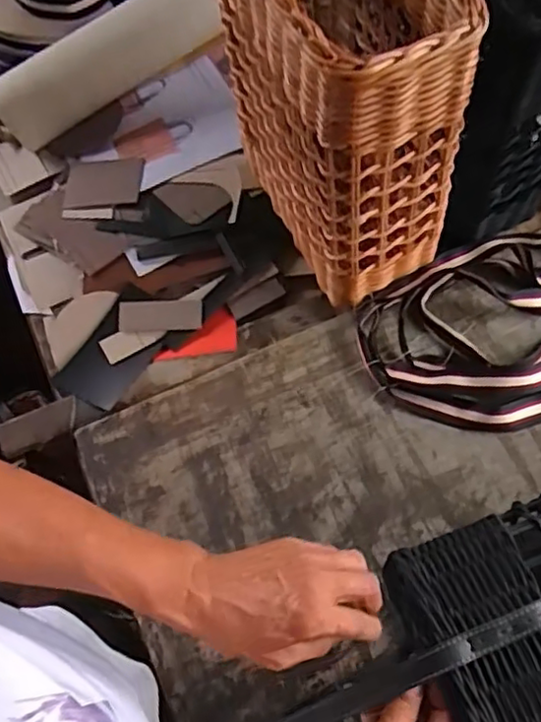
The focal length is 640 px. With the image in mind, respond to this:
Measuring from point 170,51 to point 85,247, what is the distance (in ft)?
1.022

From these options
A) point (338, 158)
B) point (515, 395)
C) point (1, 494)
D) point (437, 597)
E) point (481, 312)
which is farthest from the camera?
point (481, 312)

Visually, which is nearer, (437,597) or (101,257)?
(437,597)

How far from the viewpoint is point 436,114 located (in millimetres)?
500

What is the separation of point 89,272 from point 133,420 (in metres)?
0.203

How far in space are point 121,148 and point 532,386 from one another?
576 millimetres

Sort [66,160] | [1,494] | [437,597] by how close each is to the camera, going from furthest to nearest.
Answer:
[66,160] > [437,597] > [1,494]

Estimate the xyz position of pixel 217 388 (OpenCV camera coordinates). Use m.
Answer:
(-0.052, 0.033, 0.680)

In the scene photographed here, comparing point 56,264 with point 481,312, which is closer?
point 481,312

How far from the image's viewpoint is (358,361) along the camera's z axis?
26.78 inches

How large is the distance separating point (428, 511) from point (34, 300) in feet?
1.678

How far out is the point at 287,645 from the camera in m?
0.397

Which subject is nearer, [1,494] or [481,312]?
[1,494]

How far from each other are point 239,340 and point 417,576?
35.8 centimetres

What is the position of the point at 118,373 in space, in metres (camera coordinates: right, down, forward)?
(-0.162, 0.019, 0.723)

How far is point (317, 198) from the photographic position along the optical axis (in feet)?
1.923

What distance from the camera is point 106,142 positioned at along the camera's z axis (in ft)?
2.855

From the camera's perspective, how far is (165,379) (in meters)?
0.705

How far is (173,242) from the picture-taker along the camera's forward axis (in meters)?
0.773

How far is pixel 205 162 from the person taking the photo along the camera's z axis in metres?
0.836

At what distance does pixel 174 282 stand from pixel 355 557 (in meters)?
0.430

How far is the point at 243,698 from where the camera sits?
1.741ft

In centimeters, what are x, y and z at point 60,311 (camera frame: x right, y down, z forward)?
(-23.3, -4.9, 76.3)
